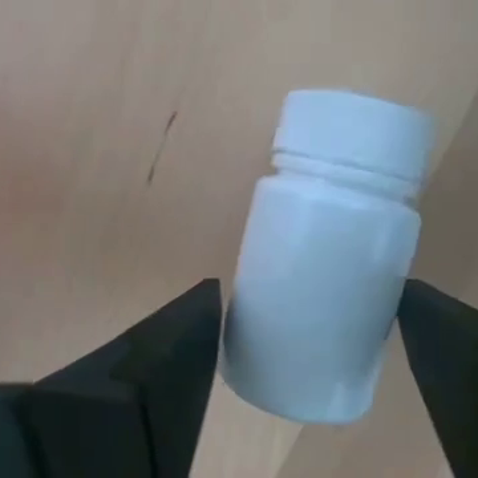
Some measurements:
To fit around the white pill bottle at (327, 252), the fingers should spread 3.7 centimeters.
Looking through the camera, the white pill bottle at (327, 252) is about 8.6 centimeters away.
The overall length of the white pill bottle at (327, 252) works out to 6.8 centimeters.
